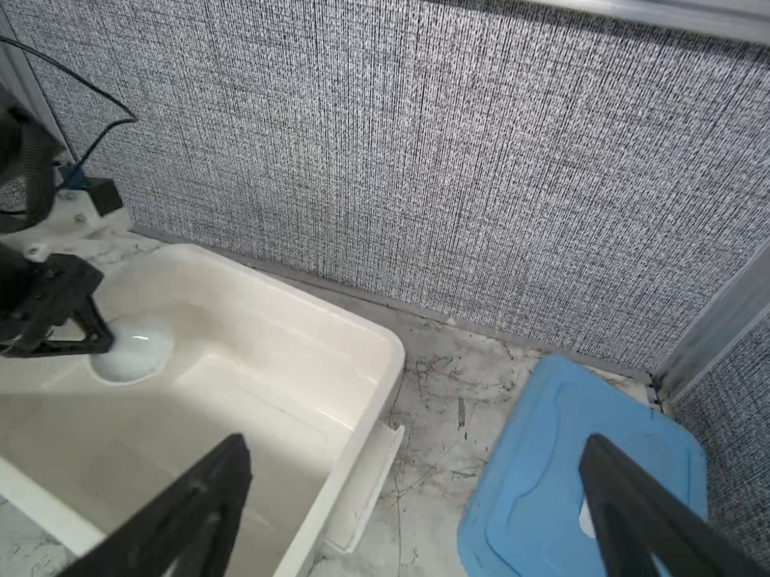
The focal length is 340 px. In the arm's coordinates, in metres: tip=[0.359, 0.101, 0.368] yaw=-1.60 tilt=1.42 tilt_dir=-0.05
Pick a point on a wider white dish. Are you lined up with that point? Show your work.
Wider white dish: at (280, 368)
Where the gripper would land if it went straight down: below the image
Offset right in the image ~ -0.143 m
Offset up in the image ~ 0.255 m
Image right, in the arm's axes = (cos(yaw), sin(yaw)) = (cos(-1.60), sin(-1.60)) = (-0.029, -1.000)
Image up, in the arm's axes = (-sin(yaw), cos(yaw)) = (1.000, -0.029)
Move = offset right * image right + offset up * image up = -0.143 * (-0.029, -1.000) + 0.255 * (1.000, -0.029) = (0.259, 0.136) m
Target = tip + move = (0.359, 0.101) + (0.259, 0.136) = (0.618, 0.237) m
Distance to move = sqrt(0.259**2 + 0.136**2) = 0.293 m
Lined up (within 0.02 m)? 0.293 >= 0.02, so no
